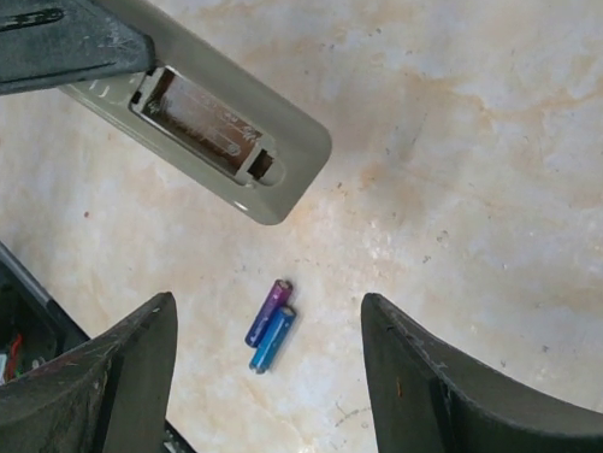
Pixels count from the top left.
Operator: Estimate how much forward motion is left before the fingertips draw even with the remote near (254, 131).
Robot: 0.080 metres
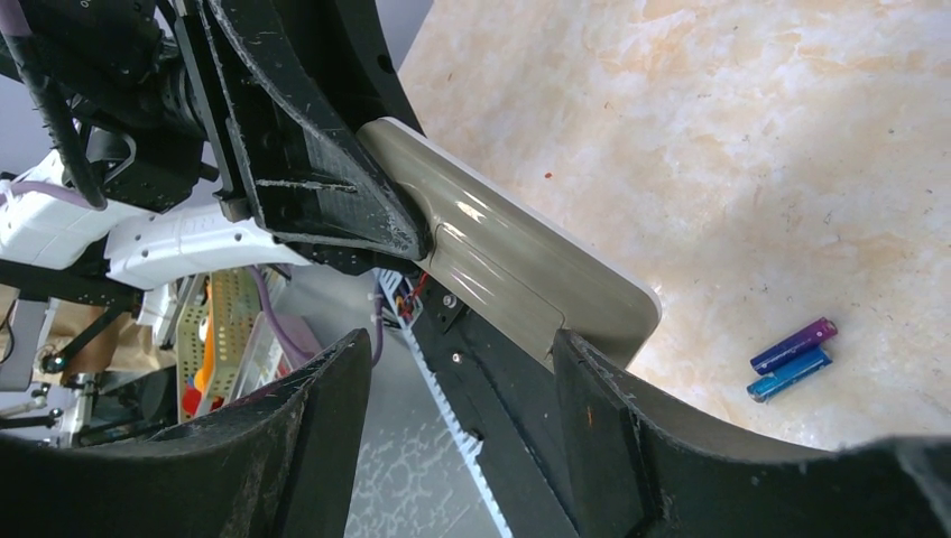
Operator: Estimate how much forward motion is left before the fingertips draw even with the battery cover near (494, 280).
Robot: 0.024 metres
